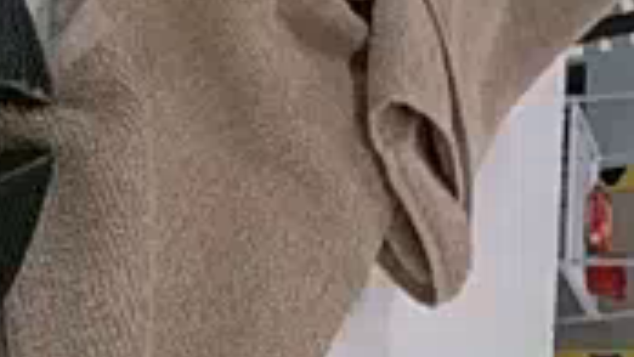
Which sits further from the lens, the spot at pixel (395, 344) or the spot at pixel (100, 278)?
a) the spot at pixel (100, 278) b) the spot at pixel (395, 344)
b
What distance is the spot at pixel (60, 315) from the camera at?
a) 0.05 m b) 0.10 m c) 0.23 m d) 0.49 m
c
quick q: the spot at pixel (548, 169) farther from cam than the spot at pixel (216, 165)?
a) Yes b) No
a
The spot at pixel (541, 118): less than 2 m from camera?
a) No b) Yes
b
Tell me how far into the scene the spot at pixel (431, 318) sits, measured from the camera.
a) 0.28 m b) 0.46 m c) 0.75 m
b
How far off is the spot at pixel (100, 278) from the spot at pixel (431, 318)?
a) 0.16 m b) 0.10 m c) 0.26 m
c
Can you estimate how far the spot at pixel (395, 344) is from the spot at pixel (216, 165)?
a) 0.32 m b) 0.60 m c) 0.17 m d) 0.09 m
c
